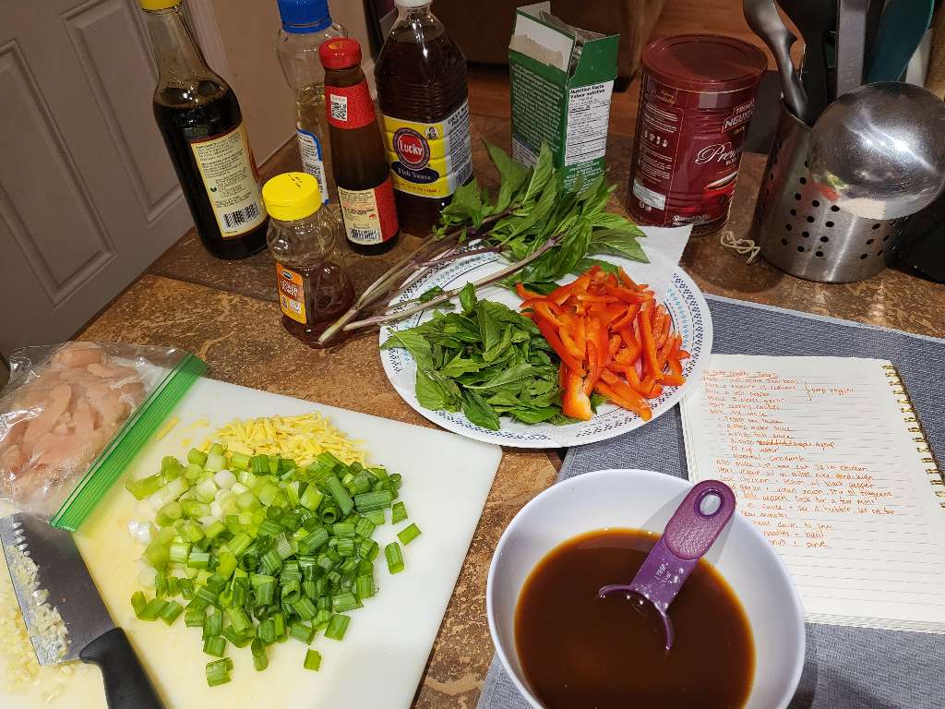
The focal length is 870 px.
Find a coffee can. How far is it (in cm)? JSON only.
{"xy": [693, 128], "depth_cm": 75.7}
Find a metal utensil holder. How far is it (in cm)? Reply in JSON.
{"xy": [812, 219], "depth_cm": 75.7}
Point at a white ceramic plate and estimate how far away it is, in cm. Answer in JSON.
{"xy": [550, 435], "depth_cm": 66.3}
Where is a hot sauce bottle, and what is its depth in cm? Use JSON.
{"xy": [358, 151], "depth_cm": 78.4}
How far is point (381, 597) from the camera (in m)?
0.61
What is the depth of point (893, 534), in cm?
60.9
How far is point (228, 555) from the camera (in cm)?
61.5
